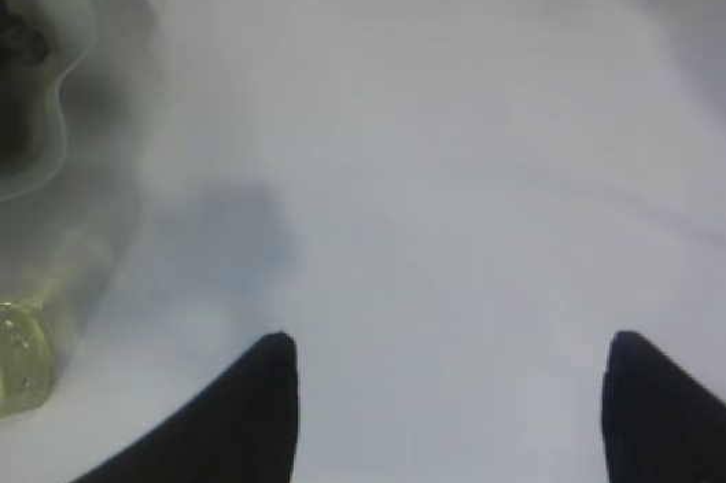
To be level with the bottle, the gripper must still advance 176 mm.
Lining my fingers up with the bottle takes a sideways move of 206 mm to the left.
